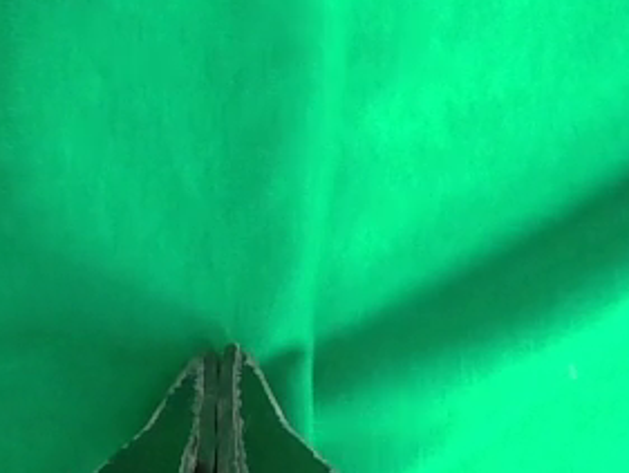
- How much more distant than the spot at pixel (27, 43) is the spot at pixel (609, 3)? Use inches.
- 1.5 inches
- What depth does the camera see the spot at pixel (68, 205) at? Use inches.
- 5.1 inches
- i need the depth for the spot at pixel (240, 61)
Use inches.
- 5.2 inches
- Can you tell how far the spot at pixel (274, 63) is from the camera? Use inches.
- 5.2 inches
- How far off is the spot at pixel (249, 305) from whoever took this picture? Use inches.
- 5.7 inches
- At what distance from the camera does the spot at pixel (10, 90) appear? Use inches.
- 4.8 inches
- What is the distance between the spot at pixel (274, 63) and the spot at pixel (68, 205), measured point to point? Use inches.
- 1.5 inches
